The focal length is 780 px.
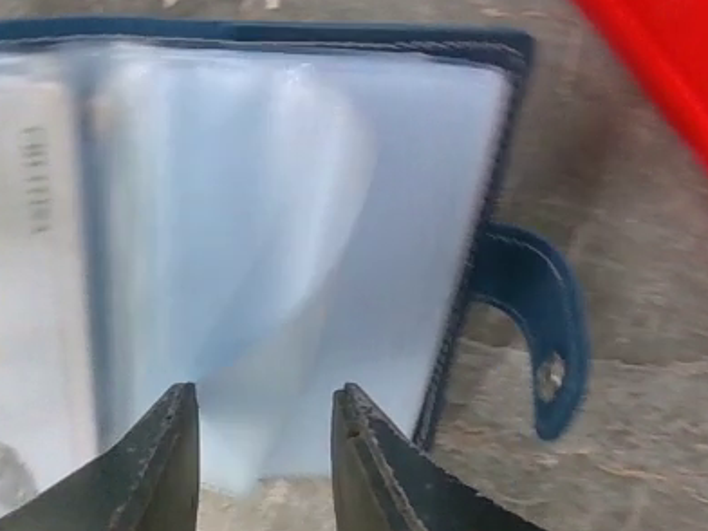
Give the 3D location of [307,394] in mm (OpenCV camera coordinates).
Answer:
(-9, 24, 146)

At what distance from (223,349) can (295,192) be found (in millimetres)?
32

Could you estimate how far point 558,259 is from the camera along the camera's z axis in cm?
18.4

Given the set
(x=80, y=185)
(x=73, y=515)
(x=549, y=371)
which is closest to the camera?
(x=73, y=515)

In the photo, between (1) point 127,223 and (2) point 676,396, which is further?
(2) point 676,396

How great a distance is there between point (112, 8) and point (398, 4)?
0.277 ft

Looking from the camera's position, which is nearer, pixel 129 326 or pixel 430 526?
pixel 430 526

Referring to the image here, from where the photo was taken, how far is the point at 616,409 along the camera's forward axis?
0.618 feet

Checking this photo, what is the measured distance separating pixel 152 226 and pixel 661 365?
0.13 m

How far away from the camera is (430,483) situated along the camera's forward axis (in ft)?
0.31

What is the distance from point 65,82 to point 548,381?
0.13 meters

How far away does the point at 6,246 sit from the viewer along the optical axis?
0.382 feet

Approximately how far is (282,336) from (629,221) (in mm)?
99

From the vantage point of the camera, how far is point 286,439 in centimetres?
15.2

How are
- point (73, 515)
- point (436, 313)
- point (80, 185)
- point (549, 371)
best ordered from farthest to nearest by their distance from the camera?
point (549, 371) → point (436, 313) → point (80, 185) → point (73, 515)

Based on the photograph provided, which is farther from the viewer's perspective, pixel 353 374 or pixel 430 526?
pixel 353 374

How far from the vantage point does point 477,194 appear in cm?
13.6

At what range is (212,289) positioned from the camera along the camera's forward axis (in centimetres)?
13.0

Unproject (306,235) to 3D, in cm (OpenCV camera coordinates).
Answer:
(-0.8, -0.5, 12.7)

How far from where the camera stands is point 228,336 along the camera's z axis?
0.442 feet

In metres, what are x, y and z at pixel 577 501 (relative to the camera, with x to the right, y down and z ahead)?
(0.052, 0.056, 0.187)

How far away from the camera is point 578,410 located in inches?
7.46
